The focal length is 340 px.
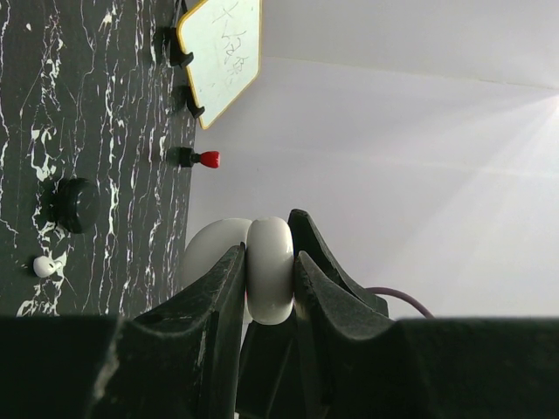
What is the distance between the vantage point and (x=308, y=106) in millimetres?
869

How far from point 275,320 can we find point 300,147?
74.5cm

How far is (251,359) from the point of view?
193 millimetres

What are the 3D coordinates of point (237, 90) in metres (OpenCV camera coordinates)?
(-0.083, -0.280, 0.789)

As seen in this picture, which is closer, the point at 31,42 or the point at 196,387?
the point at 196,387

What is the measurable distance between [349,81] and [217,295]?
893mm

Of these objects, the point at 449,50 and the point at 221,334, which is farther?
the point at 449,50

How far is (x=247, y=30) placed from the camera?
0.67 m

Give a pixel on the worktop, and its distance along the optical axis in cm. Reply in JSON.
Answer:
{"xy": [105, 105], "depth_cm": 35.7}

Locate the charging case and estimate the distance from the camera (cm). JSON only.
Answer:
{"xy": [269, 288], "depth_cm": 13.5}

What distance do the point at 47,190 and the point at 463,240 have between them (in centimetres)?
85.5

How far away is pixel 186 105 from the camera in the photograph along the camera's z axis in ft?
2.29

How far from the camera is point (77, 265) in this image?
1.067 feet

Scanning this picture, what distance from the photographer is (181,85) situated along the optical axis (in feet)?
2.13

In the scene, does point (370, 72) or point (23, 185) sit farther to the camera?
point (370, 72)

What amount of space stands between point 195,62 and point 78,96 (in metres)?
0.33

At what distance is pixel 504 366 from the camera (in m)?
0.03

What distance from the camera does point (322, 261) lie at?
260 mm

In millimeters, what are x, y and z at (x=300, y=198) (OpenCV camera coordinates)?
(66, -32, 841)
